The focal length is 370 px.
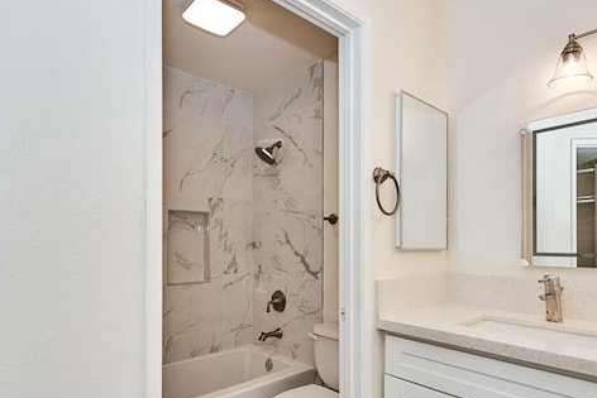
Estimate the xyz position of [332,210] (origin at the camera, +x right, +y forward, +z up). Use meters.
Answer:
(0.21, 2.36, -0.08)

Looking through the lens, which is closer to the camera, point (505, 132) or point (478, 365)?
point (478, 365)

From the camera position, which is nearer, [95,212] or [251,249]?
[95,212]

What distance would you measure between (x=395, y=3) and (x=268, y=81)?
4.23ft

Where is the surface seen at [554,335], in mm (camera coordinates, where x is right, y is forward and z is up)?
(1013, 1452, -543)

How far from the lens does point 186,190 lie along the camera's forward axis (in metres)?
2.73

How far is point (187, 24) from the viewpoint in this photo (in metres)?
2.08

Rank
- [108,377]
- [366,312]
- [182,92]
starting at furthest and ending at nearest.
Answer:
[182,92]
[366,312]
[108,377]

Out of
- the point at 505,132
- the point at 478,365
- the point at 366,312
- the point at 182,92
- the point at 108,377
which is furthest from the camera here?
the point at 182,92

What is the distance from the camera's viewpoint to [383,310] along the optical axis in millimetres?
1532

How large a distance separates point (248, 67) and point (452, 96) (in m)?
1.35

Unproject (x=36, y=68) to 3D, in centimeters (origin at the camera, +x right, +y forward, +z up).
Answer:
(-56, 82, 28)

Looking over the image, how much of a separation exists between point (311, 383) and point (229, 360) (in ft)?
2.42

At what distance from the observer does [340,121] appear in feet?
5.20

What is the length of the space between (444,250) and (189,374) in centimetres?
194

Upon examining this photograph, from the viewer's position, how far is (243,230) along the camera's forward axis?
2996 mm

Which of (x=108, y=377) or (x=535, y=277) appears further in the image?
(x=535, y=277)

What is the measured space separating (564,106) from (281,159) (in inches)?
67.9

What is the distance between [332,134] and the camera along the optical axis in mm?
2409

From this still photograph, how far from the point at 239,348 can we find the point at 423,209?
189 centimetres

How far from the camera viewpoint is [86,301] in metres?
0.84

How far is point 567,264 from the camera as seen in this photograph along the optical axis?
5.13ft

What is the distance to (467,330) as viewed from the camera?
4.35 feet
